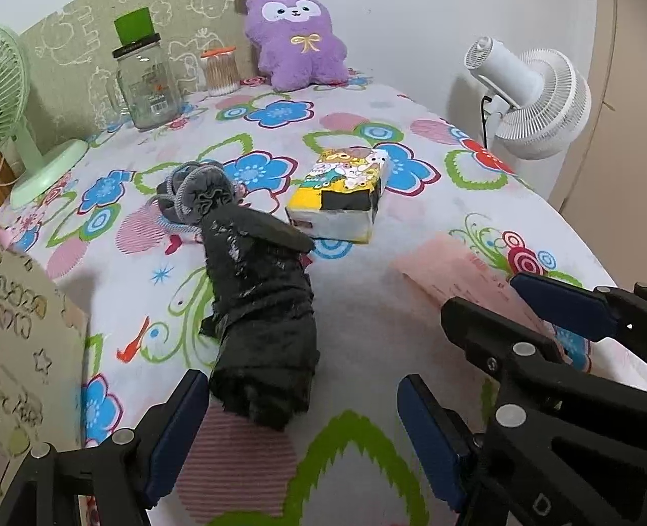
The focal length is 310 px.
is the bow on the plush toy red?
no, it's yellow

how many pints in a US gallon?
There are 8 US pints in a US gallon.

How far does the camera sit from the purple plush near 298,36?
36.7 cm

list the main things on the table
black bundle, grey wad, yellow printed pack, pink sheet or pouch, glass jar, orange-lidded container, purple plush, fans

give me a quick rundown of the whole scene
A table with a bright floral cover holds a black plastic-wrapped bundle in the middle, with a grey fabric wad and a yellow printed pack near it. A purple plush, a glass jar and a small orange-lidded container sit at the back, with fans on both sides. Black gripper jaws with blue pads reach in from the bottom and right.

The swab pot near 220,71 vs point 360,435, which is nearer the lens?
point 360,435

